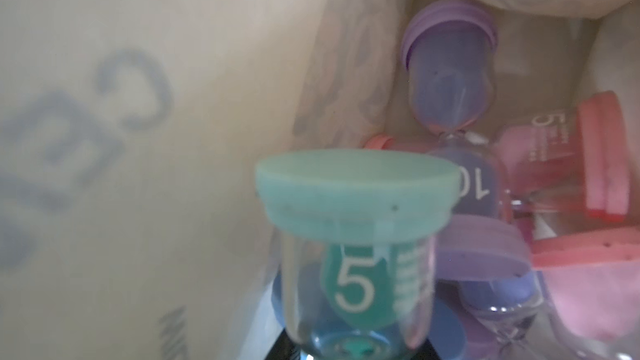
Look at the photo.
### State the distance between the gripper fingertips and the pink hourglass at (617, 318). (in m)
Approximately 0.086 meters.

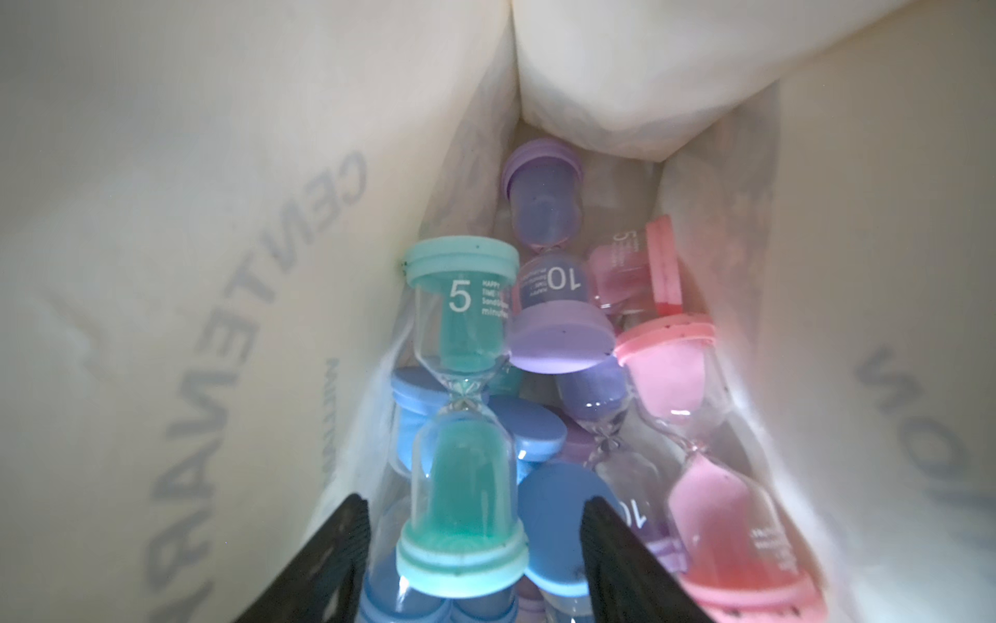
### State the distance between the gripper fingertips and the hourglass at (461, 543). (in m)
Approximately 0.018 meters.

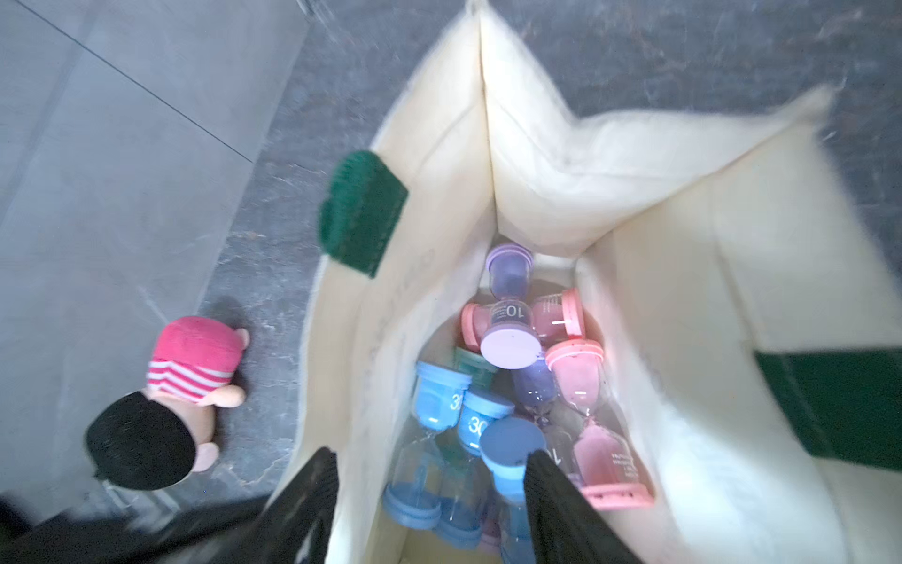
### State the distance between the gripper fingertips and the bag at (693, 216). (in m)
Approximately 0.125 meters.

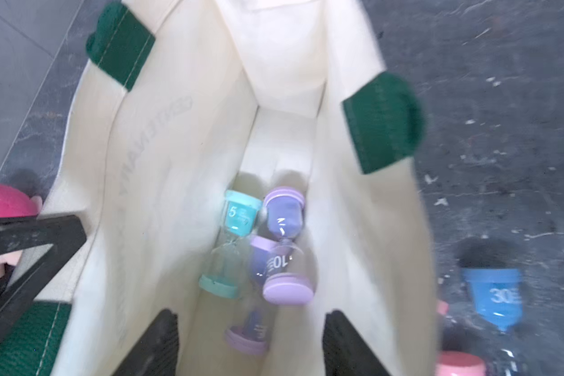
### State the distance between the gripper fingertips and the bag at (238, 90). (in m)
Approximately 0.245 meters.

